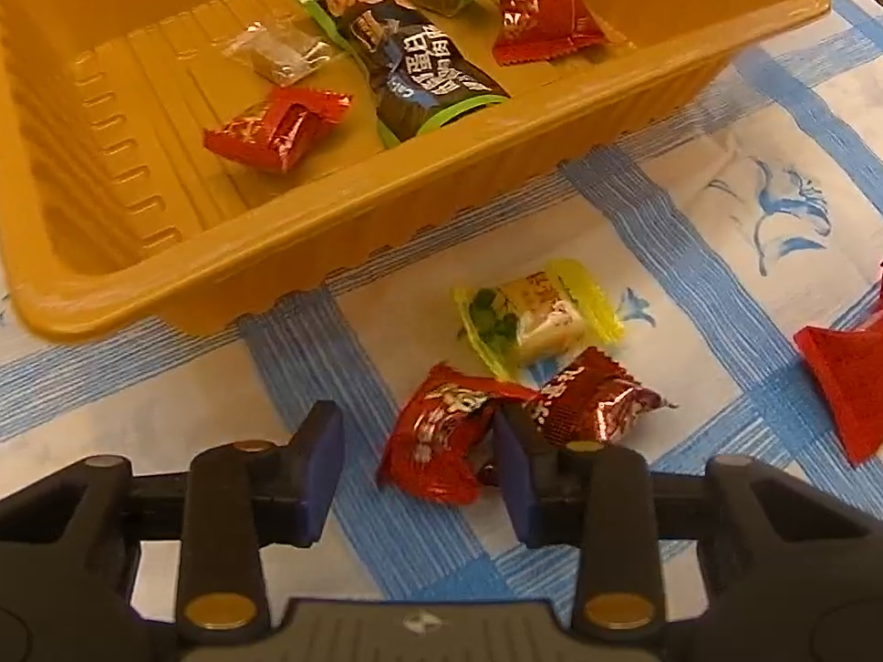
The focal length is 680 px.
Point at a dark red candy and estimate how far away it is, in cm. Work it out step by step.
Position in the image: (440, 445)
Edge pixels: (414, 496), (485, 377)
Size in the image = sqrt((485 - 414)^2 + (496 - 377)^2) = 139 px
Physical size: about 3.5 cm
Distance = focal length * physical size / size in the image = 680 * 3.5 / 139 = 17.1 cm
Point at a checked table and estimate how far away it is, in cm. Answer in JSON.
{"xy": [759, 240], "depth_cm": 22.2}
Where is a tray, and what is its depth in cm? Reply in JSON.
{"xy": [93, 304], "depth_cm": 11.8}
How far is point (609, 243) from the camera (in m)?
0.217
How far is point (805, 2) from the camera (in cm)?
20.4
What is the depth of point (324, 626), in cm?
5.8
